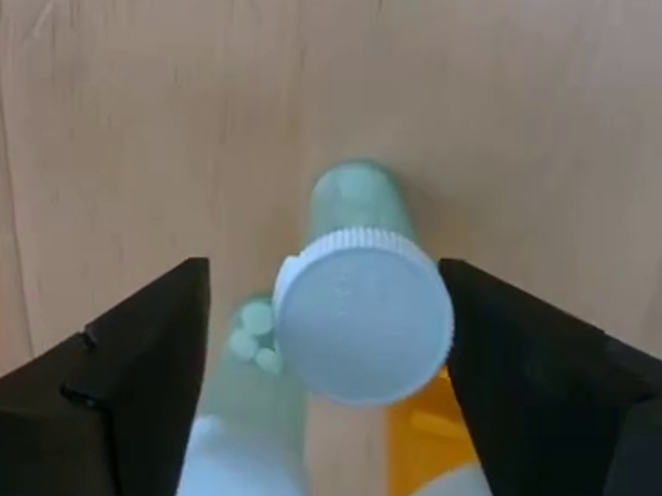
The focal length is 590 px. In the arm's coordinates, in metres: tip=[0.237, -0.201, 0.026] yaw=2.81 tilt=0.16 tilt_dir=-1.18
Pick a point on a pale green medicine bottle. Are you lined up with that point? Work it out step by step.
Pale green medicine bottle: at (362, 299)
Spot straight below the gripper: (334, 288)
Gap right in the picture: about 0.004 m
Gap up in the picture: about 0.011 m
Picture right, in the arm's axes = (cos(yaw), sin(yaw)) = (cos(2.81), sin(2.81)) = (-0.946, 0.326)
Picture up, in the arm's axes = (-sin(yaw), cos(yaw)) = (-0.326, -0.946)
Move = gap right * picture right + gap up * picture up = 0.004 * (-0.946, 0.326) + 0.011 * (-0.326, -0.946) = (-0.007, -0.009) m
Goal = tip + move = (0.237, -0.201) + (-0.007, -0.009) = (0.230, -0.210) m
Length of the move = sqrt((-0.007)^2 + (-0.009)^2) = 0.011 m
Lined up (within 0.02 m)? 0.011 < 0.02, so yes
